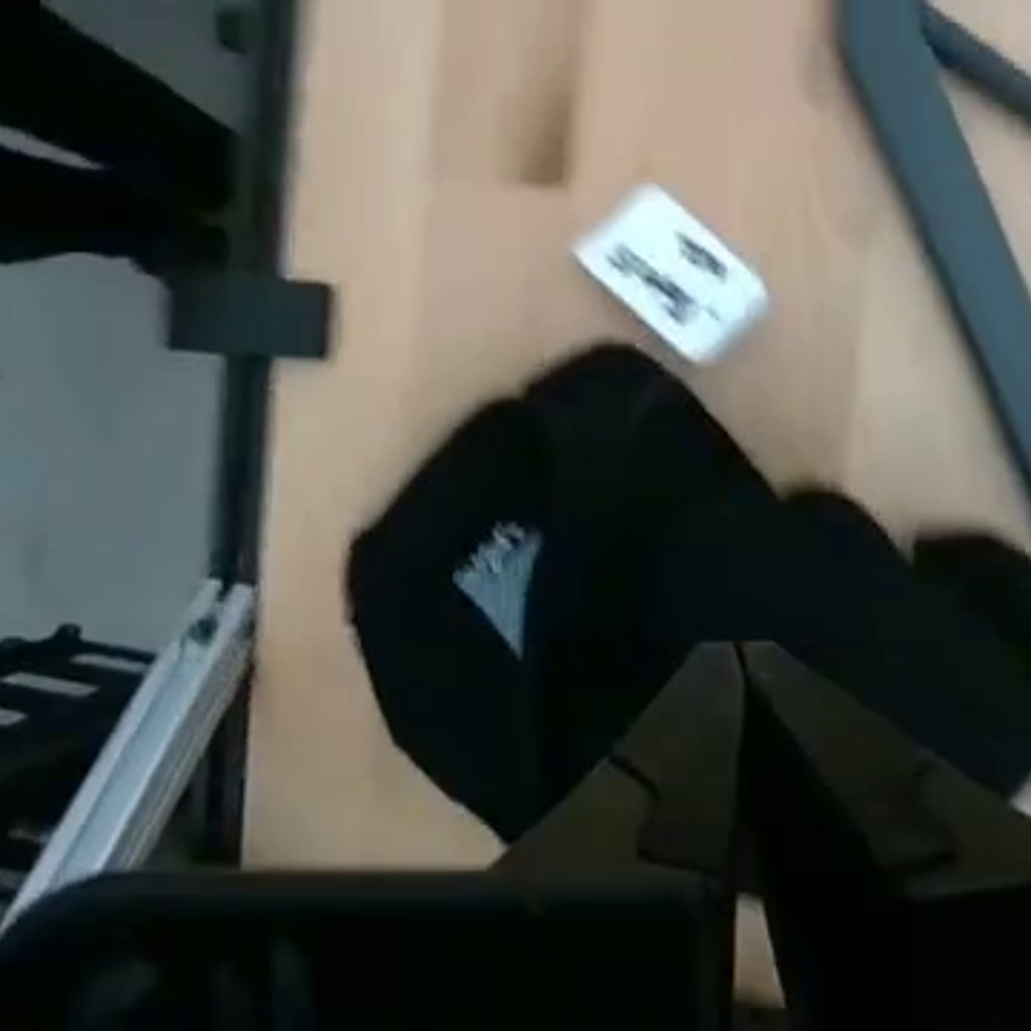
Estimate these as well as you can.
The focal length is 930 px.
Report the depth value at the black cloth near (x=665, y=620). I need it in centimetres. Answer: 23 cm
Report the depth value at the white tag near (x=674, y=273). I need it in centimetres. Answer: 27 cm
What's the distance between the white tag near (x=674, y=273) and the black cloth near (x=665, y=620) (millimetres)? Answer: 110 mm
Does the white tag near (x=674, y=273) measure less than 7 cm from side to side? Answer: yes
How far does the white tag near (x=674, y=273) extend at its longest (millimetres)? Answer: 53 mm
